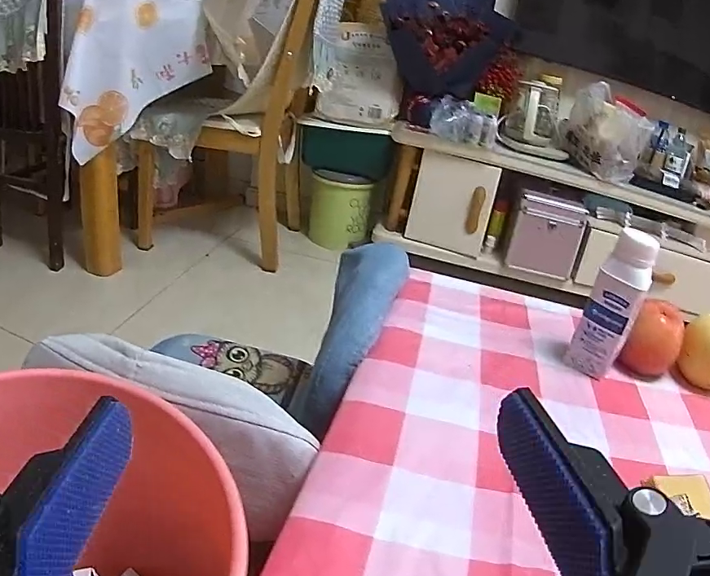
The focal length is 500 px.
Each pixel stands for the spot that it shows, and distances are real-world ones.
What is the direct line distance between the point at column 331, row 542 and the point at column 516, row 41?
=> about 163.0 cm
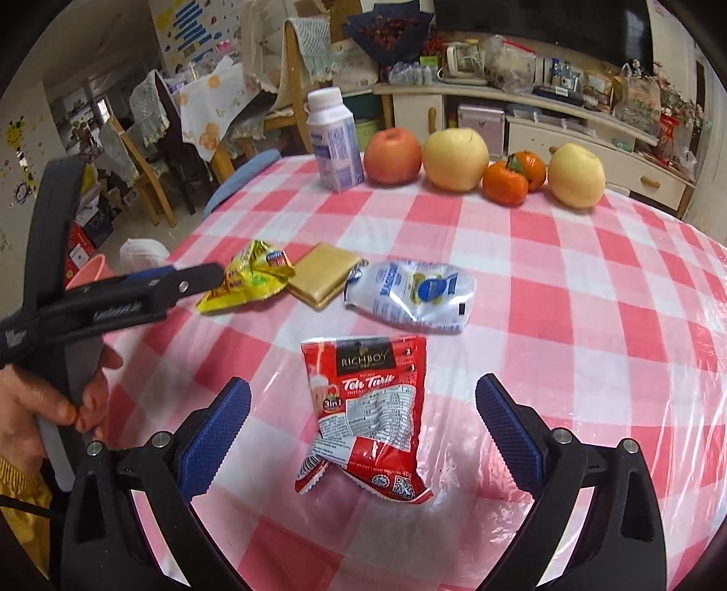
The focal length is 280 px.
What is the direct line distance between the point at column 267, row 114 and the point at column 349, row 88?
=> about 45.7 cm
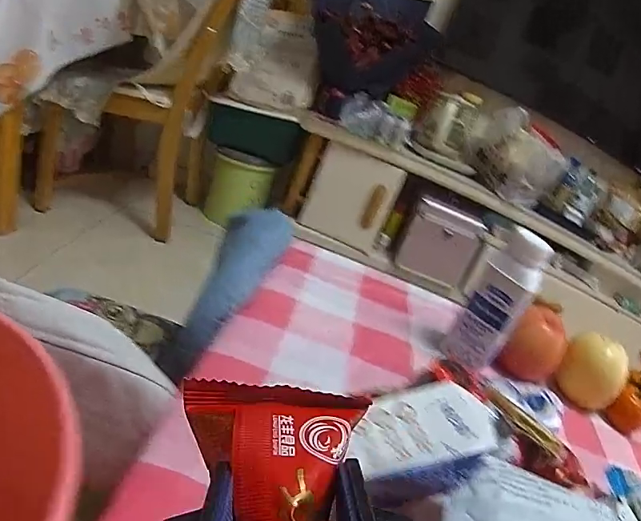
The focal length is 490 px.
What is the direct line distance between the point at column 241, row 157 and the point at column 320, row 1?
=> about 56.8 cm
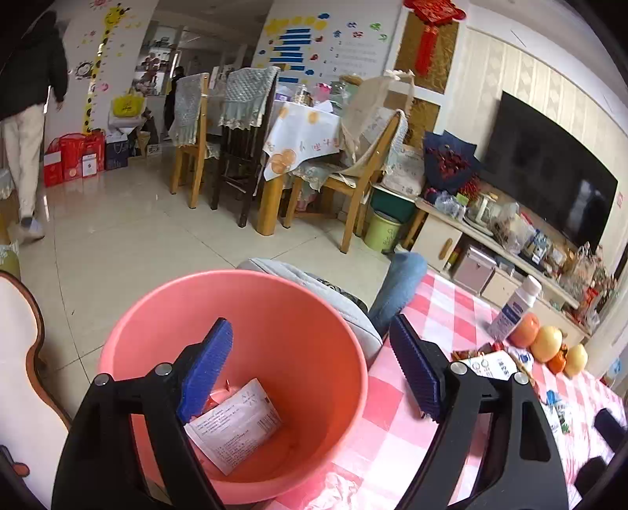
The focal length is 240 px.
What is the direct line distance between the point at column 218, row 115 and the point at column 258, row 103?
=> about 43.4 cm
